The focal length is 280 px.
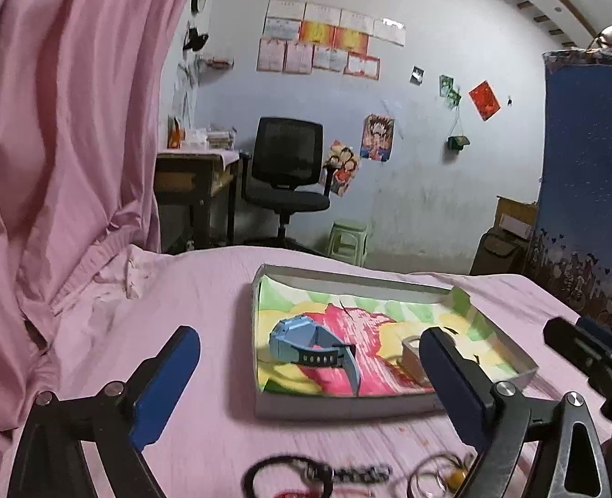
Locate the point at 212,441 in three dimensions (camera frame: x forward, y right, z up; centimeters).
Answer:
(16.2, -6.8, -13.9)

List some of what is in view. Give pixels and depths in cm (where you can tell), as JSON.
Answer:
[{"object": "black bracelet", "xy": [287, 483]}, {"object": "blue watch", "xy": [301, 343], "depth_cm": 25.2}, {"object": "clip", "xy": [411, 356]}, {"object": "pink curtain", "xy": [38, 160]}, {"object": "shallow tray", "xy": [342, 407], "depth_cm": 19.5}, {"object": "office chair", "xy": [287, 169], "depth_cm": 182.3}]

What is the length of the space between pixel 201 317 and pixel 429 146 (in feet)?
7.67

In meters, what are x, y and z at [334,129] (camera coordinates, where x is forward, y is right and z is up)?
(1.991, 0.214, 0.894)

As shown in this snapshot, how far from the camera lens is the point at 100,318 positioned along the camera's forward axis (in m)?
0.43

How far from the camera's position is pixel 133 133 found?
68.1 centimetres

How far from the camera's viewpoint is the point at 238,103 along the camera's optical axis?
1830 mm

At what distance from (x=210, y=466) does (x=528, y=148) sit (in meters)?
3.46

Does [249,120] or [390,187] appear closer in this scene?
[249,120]

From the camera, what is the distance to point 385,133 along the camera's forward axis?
80.43 inches

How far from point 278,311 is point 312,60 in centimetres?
207.9

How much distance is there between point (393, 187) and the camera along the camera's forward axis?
7.181 ft

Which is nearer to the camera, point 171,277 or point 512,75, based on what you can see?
point 171,277

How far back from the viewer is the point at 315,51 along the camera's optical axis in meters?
1.77

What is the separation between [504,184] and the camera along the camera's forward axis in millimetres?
2316

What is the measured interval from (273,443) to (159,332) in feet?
0.58

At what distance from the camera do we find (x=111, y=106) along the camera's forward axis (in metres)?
0.54

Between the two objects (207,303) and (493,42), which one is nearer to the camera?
(207,303)
